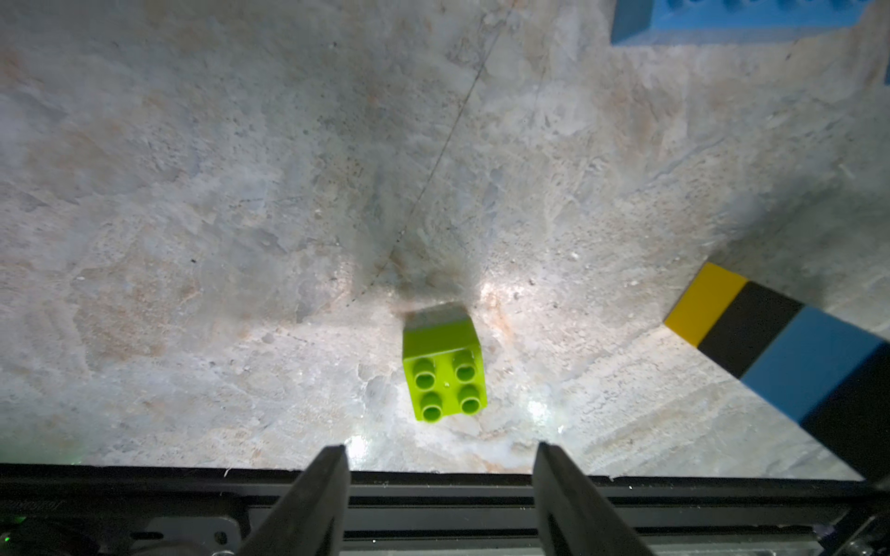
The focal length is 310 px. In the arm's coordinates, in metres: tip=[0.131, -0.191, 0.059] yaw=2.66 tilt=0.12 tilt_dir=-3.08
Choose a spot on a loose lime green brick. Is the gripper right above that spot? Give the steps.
Loose lime green brick: pixel (445, 371)
Where the gripper would land: (432, 387)
Gap right in the picture ≈ 0.006 m
Gap up in the picture ≈ 0.004 m
Picture right, in the arm's axes = (cos(yaw), sin(yaw)) = (cos(2.66), sin(2.66)) = (-0.886, 0.463)
Picture up, in the arm's axes = (-sin(yaw), cos(yaw)) = (-0.463, -0.886)
Move = gap right · picture right + gap up · picture up = 0.006 · (-0.886, 0.463) + 0.004 · (-0.463, -0.886) = (-0.007, -0.001) m
Target = tip + move = (0.131, -0.191) + (-0.007, -0.001) = (0.124, -0.192) m
Distance to move = √((-0.007)² + (-0.001)²) = 0.007 m
Lined up (within 0.02 m)? 0.007 < 0.02, so yes
